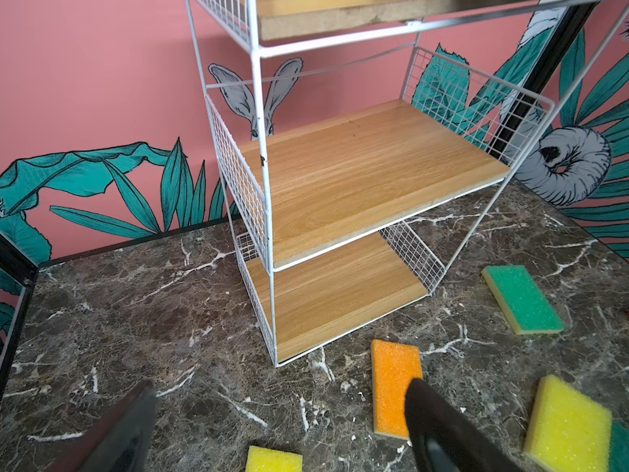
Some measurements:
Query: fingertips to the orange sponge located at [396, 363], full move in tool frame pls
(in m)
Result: 0.180 meters right; 0.254 meters down; 0.224 meters forward
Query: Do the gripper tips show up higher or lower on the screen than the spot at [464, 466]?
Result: higher
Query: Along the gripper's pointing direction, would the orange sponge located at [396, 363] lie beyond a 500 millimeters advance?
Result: no
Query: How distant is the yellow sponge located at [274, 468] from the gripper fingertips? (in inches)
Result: 12.8 inches
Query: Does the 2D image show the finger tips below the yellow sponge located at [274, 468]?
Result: no
